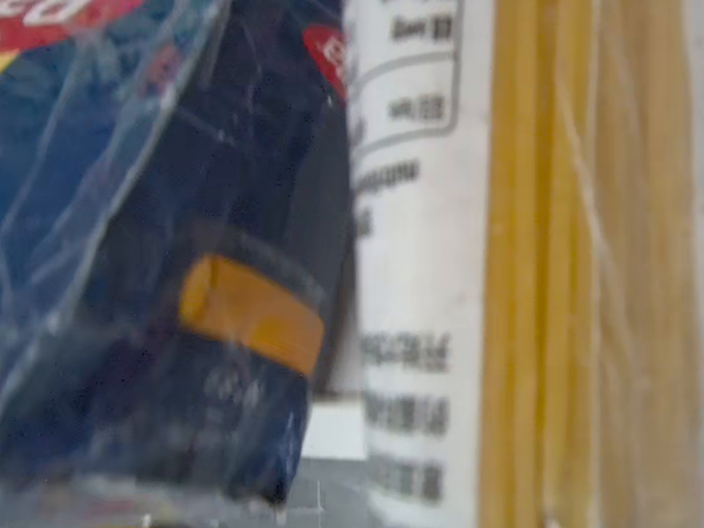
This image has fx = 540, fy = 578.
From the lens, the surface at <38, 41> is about 15.0 centimeters away.
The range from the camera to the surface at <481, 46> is 6.0 centimeters.
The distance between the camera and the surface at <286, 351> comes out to 13.4 centimeters.
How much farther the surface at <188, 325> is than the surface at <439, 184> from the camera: 5.4 centimeters.
